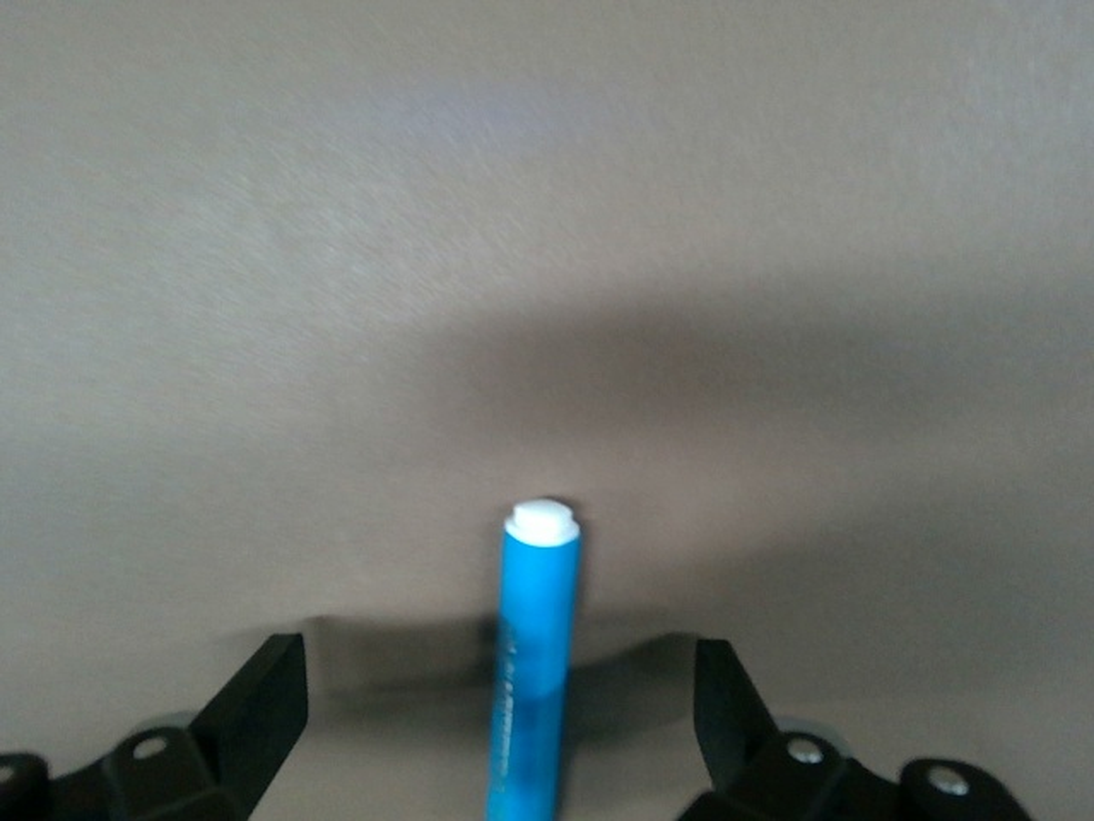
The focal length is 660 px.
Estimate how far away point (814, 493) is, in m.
0.146
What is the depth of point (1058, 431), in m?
0.141
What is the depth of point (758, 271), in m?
0.138
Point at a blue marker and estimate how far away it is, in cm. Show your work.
Location: (541, 546)
Edges: (497, 658), (569, 663)
Size in the image = sqrt((569 - 497)^2 + (663 - 658)^2) = 72 px
True size: about 1.6 cm
Distance from the camera = focal length * true size / size in the image = 660 * 1.6 / 72 = 14.7 cm
